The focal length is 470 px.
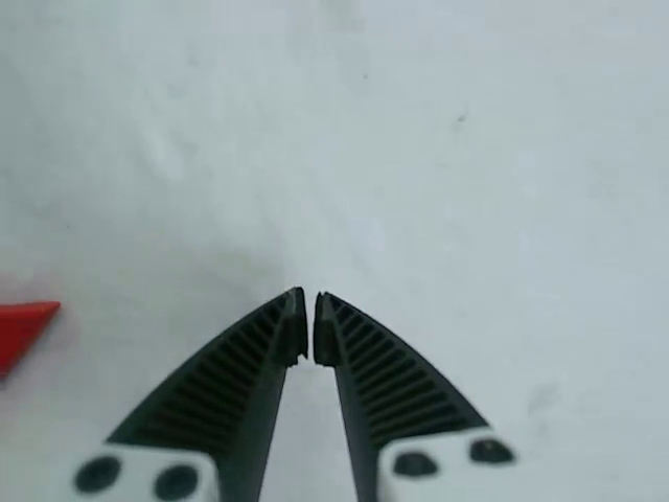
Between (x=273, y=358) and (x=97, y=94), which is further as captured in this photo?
(x=97, y=94)

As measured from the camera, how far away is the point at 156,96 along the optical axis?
140 mm

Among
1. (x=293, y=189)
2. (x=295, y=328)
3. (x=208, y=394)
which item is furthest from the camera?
(x=293, y=189)

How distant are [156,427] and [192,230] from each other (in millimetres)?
73

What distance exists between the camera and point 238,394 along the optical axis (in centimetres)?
9.6

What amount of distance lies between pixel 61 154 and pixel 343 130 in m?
0.09

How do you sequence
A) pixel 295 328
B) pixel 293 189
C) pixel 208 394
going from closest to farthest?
pixel 208 394 → pixel 295 328 → pixel 293 189

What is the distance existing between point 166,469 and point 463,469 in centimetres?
4.7

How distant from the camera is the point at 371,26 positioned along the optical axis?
14.7 centimetres

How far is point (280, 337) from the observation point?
115mm

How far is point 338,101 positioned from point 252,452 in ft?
0.34

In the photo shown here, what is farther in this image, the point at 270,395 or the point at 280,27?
the point at 280,27

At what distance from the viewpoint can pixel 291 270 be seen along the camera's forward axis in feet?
0.50

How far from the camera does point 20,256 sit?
0.15m

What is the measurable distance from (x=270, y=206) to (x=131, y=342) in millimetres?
64

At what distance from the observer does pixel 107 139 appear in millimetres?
143

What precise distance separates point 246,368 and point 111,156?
0.08 m

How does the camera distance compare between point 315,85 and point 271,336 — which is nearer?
point 271,336

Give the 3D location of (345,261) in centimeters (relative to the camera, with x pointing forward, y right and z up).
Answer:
(15.4, 0.6, -0.6)

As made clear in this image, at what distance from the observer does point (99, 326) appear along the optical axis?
0.15m

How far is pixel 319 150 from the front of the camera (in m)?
0.15

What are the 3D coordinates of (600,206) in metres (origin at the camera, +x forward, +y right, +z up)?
(0.166, 0.095, 0.013)

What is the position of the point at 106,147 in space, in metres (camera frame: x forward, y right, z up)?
(0.143, -0.067, 0.029)
